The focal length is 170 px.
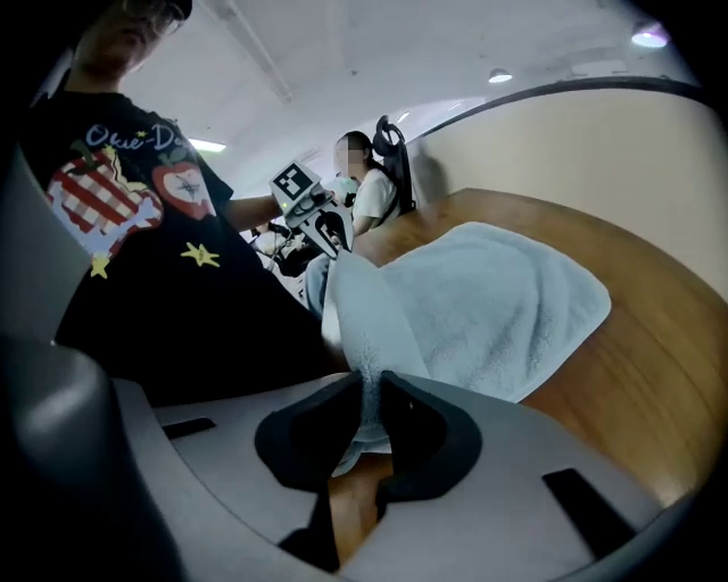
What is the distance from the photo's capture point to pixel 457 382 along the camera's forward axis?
0.14 metres

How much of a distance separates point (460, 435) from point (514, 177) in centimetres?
59.8

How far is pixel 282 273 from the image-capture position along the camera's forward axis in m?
1.91

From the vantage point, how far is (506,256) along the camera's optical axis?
22.3 centimetres

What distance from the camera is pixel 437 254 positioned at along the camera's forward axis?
302mm

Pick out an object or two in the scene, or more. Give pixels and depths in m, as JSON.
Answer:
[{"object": "towel", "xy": [499, 296], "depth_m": 0.182}]

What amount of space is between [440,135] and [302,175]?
25.45 inches

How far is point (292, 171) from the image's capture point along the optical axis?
0.25m

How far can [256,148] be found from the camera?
2.79 metres

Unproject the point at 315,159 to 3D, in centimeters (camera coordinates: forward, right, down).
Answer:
(341.8, -135.0, -309.8)

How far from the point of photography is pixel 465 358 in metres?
0.15

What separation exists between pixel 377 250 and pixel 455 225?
209 millimetres

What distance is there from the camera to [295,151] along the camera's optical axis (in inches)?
123.42

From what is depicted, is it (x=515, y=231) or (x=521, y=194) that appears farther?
(x=521, y=194)

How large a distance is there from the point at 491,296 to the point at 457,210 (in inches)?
13.91

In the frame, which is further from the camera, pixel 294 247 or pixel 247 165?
pixel 247 165

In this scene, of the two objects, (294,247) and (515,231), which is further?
(294,247)

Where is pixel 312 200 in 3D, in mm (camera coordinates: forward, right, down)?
(286, -110, -163)
